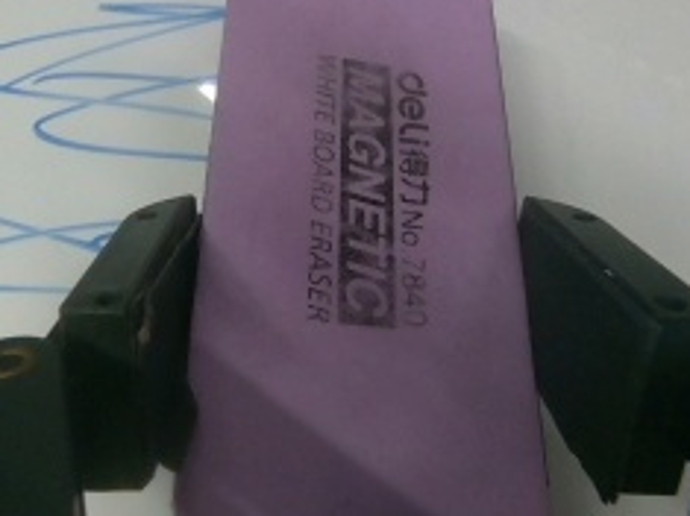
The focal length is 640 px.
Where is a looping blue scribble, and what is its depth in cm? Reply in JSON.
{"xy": [145, 21], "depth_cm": 16.3}
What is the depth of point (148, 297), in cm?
7.3
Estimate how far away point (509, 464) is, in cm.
8.1
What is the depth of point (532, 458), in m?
0.081
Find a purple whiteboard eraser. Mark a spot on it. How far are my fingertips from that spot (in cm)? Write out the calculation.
Where the fingertips would meet: at (343, 250), depth ≈ 11.2 cm
Purple whiteboard eraser: at (365, 461), depth ≈ 7.9 cm
Ahead = object depth - fingertip depth = 7.9 - 11.2 = -3.3 cm
Right of the fingertips ≈ 0.0 cm
Down from the fingertips ≈ 2.4 cm
Total distance = √(ahead² + right² + down²) = √((-3.3)² + 0.0² + 2.4²) = 4.1 cm
